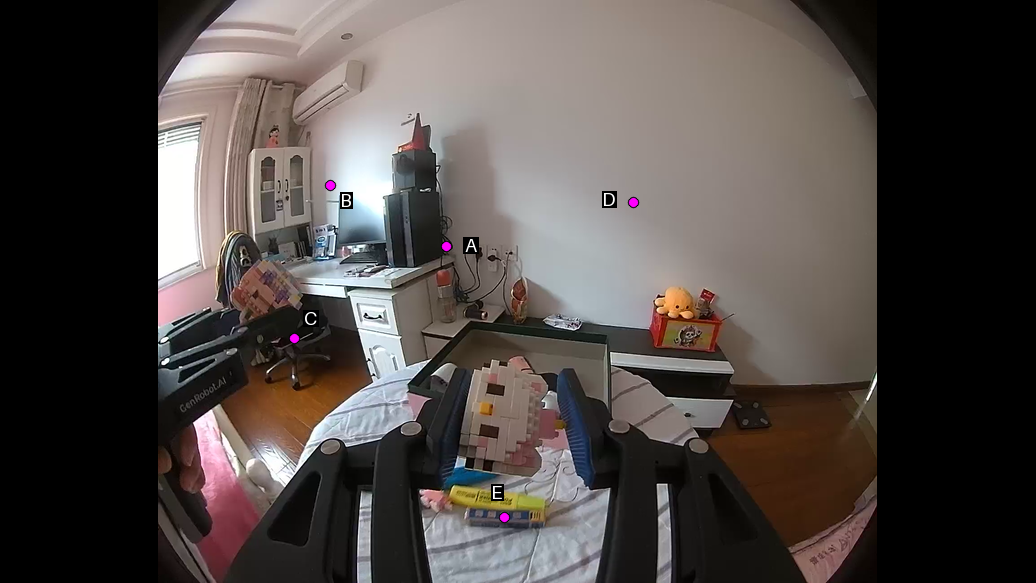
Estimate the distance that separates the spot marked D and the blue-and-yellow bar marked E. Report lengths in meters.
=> About 1.31m
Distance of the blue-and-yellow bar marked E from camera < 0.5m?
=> Yep
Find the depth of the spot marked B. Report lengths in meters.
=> About 1.67m
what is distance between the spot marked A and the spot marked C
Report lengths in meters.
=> About 1.19m
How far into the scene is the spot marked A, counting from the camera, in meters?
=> About 1.52m
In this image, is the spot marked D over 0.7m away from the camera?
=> Yep
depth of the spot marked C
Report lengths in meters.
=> About 1.40m
